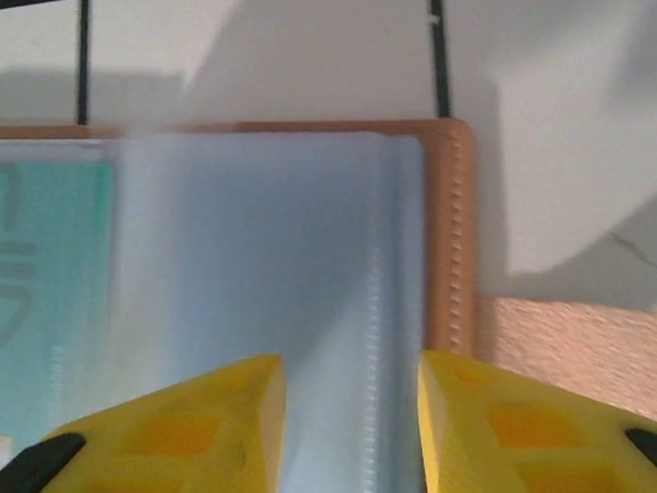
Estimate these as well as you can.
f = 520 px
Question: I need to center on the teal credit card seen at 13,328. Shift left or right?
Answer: left

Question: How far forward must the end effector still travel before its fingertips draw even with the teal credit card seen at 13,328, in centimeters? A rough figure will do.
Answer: 3

